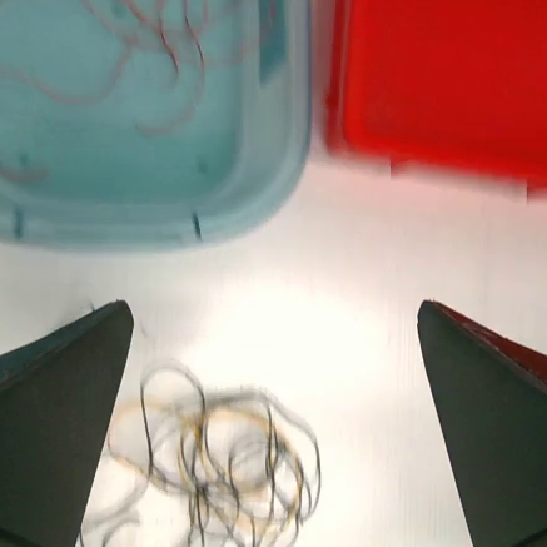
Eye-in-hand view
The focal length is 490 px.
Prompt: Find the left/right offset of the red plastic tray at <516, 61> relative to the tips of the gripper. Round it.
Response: 0.25 m right

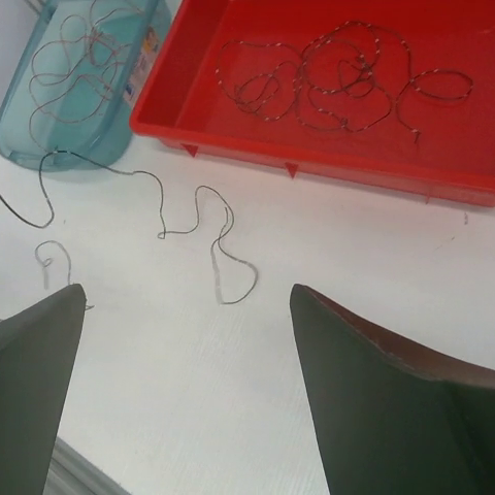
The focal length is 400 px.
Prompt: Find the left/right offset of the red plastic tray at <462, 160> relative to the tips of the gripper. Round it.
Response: 0.28 m right

